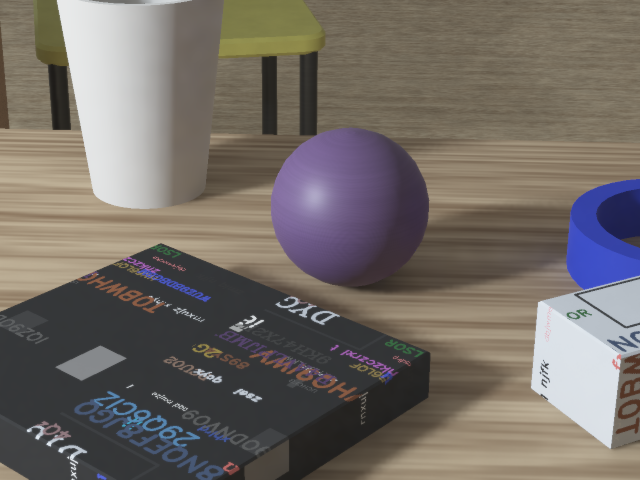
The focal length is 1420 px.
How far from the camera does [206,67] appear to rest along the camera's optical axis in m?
0.661

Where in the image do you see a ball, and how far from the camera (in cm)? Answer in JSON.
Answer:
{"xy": [349, 207], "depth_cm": 56.6}

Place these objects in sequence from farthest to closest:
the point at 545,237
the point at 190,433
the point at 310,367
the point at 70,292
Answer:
the point at 545,237 > the point at 70,292 > the point at 310,367 > the point at 190,433

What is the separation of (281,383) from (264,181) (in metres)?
0.234

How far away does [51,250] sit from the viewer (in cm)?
63.6

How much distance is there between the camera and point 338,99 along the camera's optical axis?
3.290 metres

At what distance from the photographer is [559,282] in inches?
24.09

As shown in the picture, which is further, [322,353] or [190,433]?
[322,353]

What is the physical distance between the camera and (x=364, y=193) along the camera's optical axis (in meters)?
0.567

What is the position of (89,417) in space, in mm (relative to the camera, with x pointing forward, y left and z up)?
(471, 76, -59)

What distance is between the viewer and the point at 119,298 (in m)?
0.550

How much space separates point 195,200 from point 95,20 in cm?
10.4

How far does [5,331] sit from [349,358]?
0.419ft

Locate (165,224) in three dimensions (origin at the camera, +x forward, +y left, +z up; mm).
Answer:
(663, 72, 7)

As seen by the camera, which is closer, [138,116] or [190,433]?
[190,433]

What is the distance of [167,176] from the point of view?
673 mm

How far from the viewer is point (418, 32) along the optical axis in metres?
3.793

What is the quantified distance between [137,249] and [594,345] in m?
0.233
